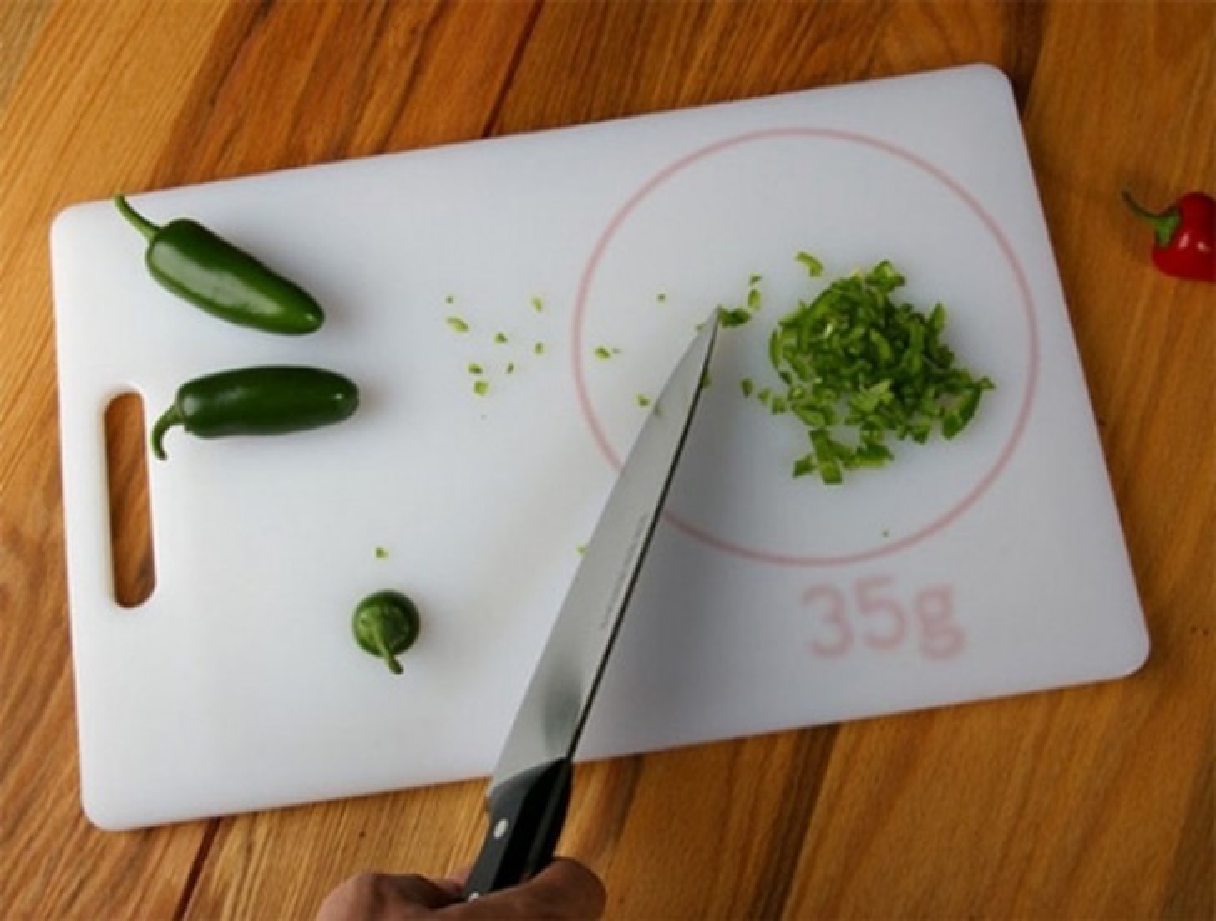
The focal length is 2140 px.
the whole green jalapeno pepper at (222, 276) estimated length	3.5 in
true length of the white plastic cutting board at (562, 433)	15.0 in
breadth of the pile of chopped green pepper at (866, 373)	3.2 in
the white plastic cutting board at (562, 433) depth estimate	31.5 in
